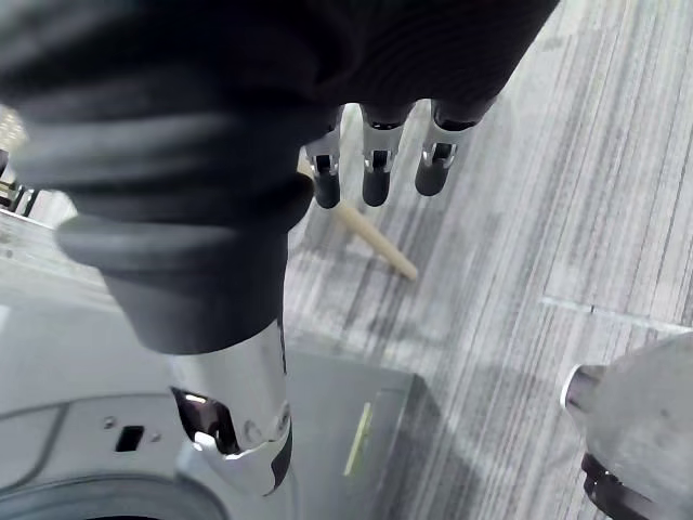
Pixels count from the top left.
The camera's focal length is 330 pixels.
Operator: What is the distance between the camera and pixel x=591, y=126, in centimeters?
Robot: about 54.0 centimeters
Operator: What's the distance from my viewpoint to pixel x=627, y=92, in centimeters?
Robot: about 52.3 centimeters
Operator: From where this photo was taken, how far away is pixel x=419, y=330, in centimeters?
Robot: about 59.9 centimeters
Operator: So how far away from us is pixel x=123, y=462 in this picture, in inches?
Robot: about 8.4 inches
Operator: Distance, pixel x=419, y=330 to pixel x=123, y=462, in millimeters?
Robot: about 483 millimeters
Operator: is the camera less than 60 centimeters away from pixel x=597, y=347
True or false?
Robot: true
